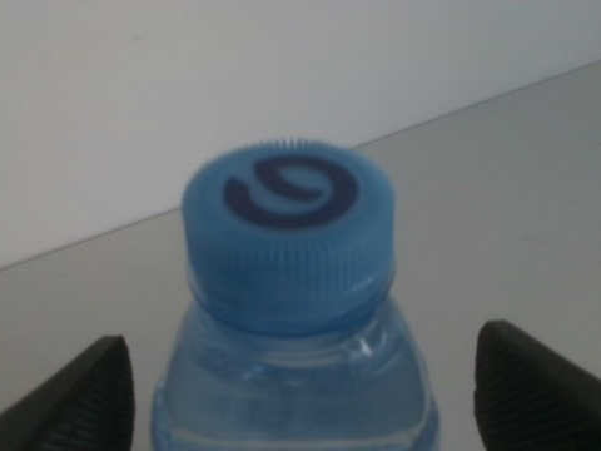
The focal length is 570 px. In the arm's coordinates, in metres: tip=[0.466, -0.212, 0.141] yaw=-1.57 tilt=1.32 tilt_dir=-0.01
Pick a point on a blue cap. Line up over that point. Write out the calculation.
Blue cap: pixel (291, 238)
Spot straight below the gripper: below the image
Offset right in the image ≈ 0.001 m
Offset up in the image ≈ 0.196 m
Image right, in the arm's axes = (cos(yaw), sin(yaw)) = (cos(-1.57), sin(-1.57)) = (0.001, -1.000)
Image up, in the arm's axes = (-sin(yaw), cos(yaw)) = (1.000, 0.001)
Move = offset right × image right + offset up × image up = 0.001 × (0.001, -1.000) + 0.196 × (1.000, 0.001) = (0.196, -0.001) m
New position = tip + move = (0.466, -0.212) + (0.196, -0.001) = (0.662, -0.213) m
Length of the move = √(0.196² + (-0.001)²) = 0.196 m
Lined up before moving (within 0.02 m)? 0.196 ≥ 0.02, so no
